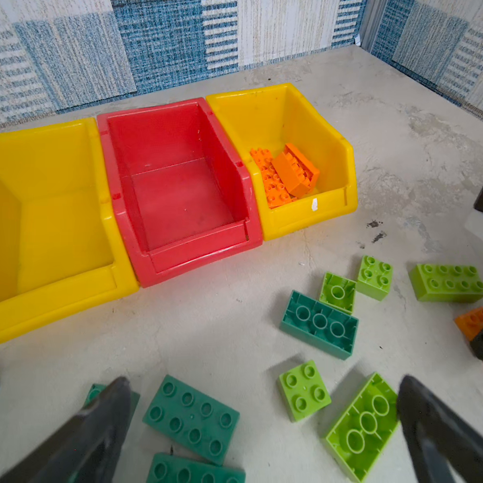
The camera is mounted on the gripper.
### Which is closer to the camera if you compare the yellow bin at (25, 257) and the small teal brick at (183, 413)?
the small teal brick

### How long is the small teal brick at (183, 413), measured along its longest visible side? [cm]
6.3 cm

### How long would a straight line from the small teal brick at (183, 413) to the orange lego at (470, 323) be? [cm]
26.9 cm

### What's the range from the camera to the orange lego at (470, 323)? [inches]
10.3 in

